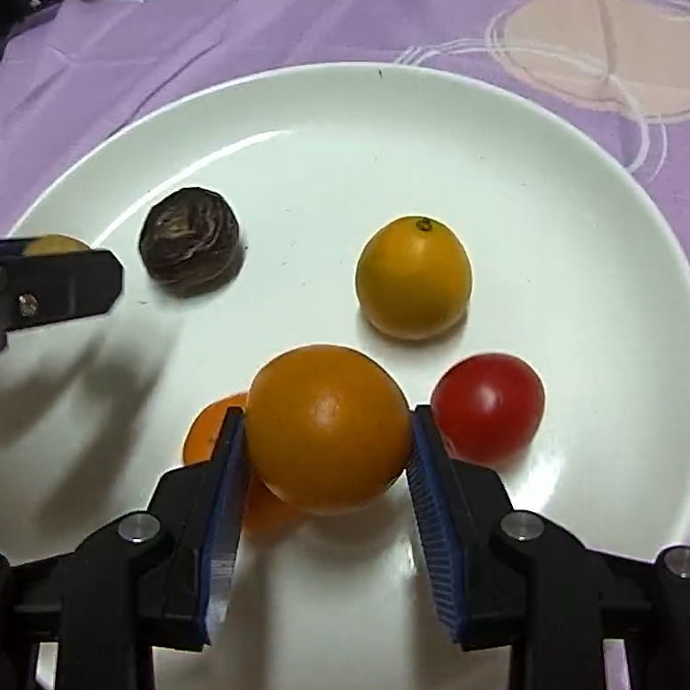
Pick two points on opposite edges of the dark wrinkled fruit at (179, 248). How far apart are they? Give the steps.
True size ~ 3.9 cm
Endpoints: (145, 266), (237, 220)
Size in the image = sqrt((237 - 145)**2 + (266 - 220)**2) = 103 px
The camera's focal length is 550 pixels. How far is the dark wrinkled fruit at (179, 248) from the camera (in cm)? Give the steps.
Depth = focal length * true size / size in the image = 550 * 3.9 / 103 = 20.8 cm
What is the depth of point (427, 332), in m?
0.166
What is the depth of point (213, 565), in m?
0.072
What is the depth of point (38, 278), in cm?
12.1
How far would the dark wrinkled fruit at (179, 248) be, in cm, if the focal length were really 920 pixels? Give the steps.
Depth = focal length * true size / size in the image = 920 * 3.9 / 103 = 34.8 cm
